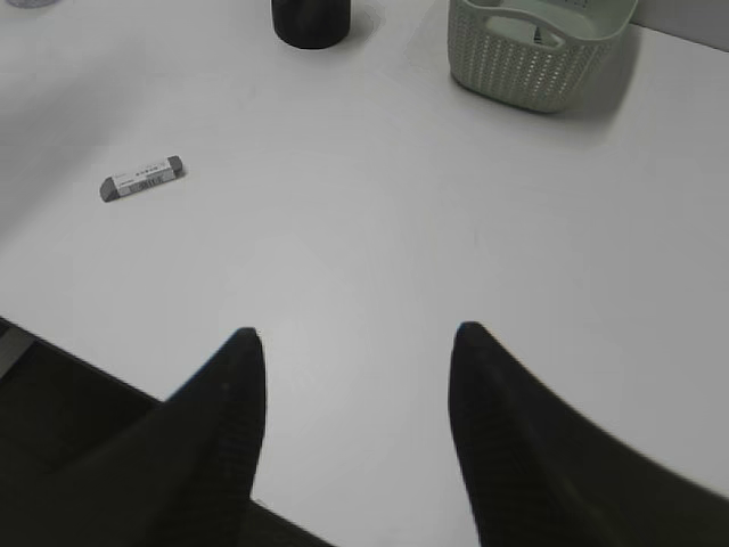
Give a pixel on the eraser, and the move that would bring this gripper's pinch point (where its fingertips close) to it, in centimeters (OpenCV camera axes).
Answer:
(142, 178), offset (-17.3, -8.4, 31.7)

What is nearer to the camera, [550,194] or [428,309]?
[428,309]

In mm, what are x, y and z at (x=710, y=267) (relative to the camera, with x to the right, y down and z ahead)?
(260, 11, 426)

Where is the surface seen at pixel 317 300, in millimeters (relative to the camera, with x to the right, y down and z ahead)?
(-35, 34, 395)

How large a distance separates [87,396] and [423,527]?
0.944m

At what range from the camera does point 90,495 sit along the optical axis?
6.4cm

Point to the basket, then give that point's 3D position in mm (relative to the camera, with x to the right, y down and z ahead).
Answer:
(530, 68), at (138, -155, 473)

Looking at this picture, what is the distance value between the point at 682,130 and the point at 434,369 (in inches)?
13.22

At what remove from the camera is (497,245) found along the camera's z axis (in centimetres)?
42.8

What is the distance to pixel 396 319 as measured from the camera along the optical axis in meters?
0.389

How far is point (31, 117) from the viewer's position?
1.582 feet

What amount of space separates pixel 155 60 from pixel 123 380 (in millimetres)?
316

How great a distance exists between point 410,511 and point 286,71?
39.6cm

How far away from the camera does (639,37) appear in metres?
0.585

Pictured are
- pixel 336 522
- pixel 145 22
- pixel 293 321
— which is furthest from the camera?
pixel 145 22

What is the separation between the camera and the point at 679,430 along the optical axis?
355mm

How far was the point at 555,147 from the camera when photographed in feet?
1.609

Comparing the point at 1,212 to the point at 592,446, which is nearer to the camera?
the point at 592,446

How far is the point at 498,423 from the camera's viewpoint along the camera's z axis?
0.293 ft
